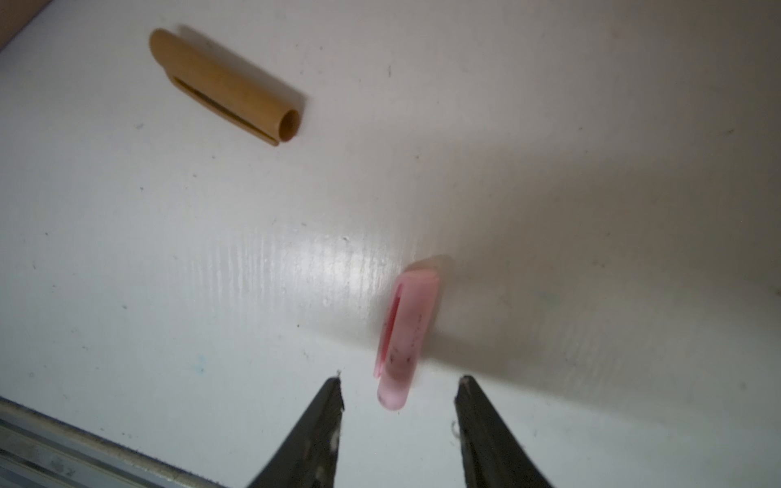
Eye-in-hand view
Input: What size is the pink cap along its longest edge (millimetres)?
Output: 63
Input: To pick up the pink cap, how wide is it across (millimetres)?
Output: 19
Input: how far away is the pink cap from the camera in this shot
(Unit: millimetres)
Output: 110
